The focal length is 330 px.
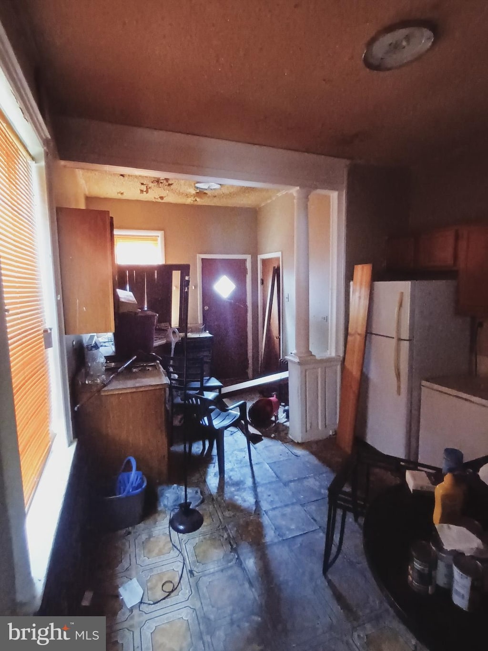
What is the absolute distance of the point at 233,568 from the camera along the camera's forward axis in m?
1.78

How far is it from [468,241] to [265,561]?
254 cm

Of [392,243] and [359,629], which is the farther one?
[392,243]

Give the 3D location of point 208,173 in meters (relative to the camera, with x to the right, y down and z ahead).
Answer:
(-0.27, -1.17, 2.56)

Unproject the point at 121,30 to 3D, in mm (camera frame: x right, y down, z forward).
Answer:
(-521, -1256, 1413)

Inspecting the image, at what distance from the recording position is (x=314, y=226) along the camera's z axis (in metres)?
3.75

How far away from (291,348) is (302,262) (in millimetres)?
1666

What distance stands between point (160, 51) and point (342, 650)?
2.76 metres

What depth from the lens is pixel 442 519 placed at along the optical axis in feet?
3.78

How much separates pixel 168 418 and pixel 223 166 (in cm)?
222

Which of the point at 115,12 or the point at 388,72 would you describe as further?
the point at 388,72

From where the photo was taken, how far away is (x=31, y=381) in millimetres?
1432

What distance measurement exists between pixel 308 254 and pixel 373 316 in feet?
2.79

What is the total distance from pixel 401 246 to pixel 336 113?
1394mm

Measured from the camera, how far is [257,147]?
2.67m

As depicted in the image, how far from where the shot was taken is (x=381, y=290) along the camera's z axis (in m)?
2.80

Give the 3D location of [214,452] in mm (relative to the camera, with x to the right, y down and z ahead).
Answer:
(-275, 1171, 3061)

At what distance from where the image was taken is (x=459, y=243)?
99.3 inches

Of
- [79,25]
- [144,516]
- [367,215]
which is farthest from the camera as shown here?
[367,215]

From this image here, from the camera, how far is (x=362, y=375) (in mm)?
3053

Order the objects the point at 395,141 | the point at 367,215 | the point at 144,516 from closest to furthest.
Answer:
the point at 144,516
the point at 395,141
the point at 367,215

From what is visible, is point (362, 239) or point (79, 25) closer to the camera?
point (79, 25)

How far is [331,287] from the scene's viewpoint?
10.6ft
